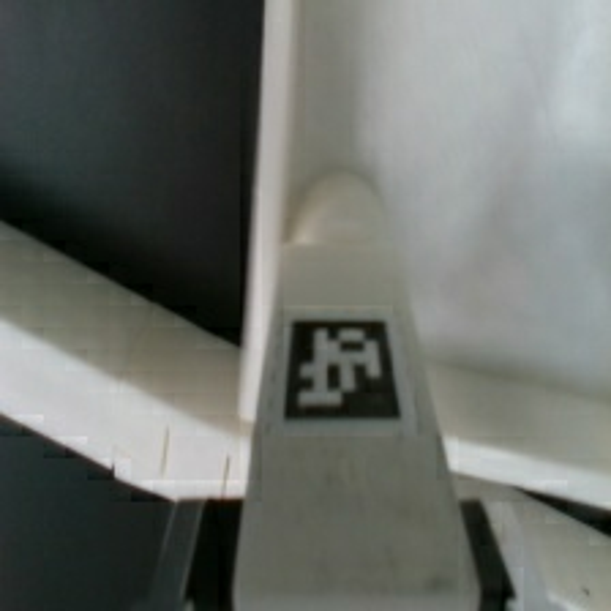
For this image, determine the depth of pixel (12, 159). 14.4 cm
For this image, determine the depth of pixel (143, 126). 13.9 cm
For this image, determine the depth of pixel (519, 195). 13.7 cm
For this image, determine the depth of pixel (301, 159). 13.6 cm
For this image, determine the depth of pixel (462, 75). 12.8 cm
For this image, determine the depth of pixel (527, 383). 15.3 cm
